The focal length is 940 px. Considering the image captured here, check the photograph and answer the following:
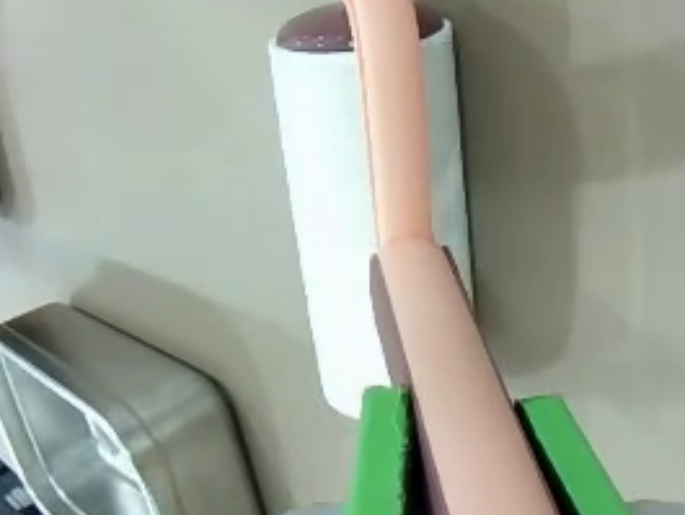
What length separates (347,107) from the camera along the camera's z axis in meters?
0.202

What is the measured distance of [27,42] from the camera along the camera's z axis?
16.53 inches

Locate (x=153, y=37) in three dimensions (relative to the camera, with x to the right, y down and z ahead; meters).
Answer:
(-0.071, -0.079, 0.334)

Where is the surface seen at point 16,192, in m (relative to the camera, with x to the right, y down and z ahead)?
(-0.184, -0.034, 0.505)

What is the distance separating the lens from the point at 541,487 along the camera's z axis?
0.125m

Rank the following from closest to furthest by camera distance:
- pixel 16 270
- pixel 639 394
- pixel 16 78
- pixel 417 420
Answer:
pixel 417 420 < pixel 639 394 < pixel 16 78 < pixel 16 270

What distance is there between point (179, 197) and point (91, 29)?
0.079 metres

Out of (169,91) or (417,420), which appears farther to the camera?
(169,91)

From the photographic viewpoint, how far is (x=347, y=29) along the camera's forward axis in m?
0.210

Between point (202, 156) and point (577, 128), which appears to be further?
point (202, 156)

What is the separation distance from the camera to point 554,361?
0.249m

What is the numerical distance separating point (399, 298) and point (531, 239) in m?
0.077

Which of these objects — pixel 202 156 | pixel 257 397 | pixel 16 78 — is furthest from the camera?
pixel 16 78

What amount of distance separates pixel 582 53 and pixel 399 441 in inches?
4.31

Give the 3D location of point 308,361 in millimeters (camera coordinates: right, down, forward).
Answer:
(-13, 38, 342)

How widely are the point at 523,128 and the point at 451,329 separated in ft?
0.268

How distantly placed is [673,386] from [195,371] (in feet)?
0.767

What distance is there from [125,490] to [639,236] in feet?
1.271

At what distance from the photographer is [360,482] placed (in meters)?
0.126

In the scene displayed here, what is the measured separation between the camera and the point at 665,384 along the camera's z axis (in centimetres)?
22.3

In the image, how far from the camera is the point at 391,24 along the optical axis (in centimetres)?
18.5

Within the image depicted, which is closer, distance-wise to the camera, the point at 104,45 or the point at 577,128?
the point at 577,128

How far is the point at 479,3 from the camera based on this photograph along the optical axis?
21.8cm
